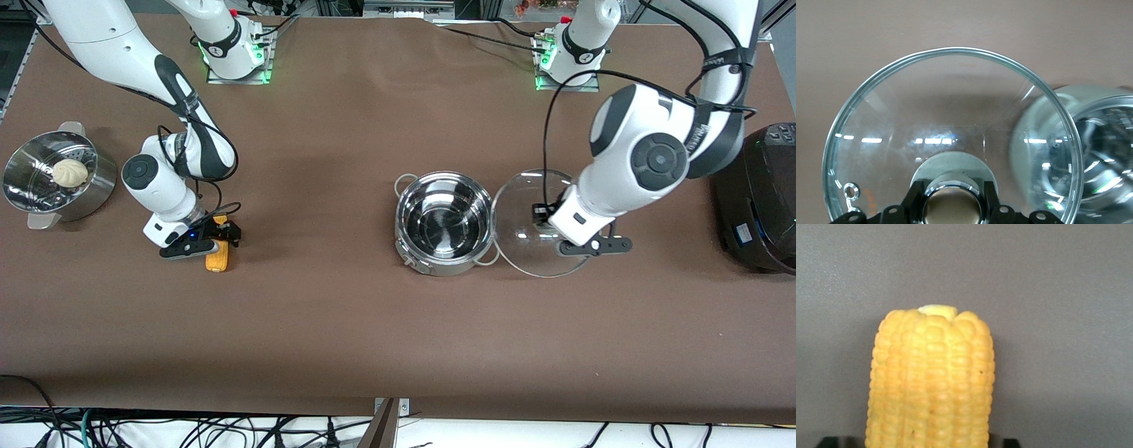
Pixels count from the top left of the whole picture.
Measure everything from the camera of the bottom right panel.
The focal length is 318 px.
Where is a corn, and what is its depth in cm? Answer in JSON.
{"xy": [930, 407], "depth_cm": 11.1}
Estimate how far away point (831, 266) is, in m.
0.158
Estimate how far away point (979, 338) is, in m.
0.119
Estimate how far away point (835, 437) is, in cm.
14.9
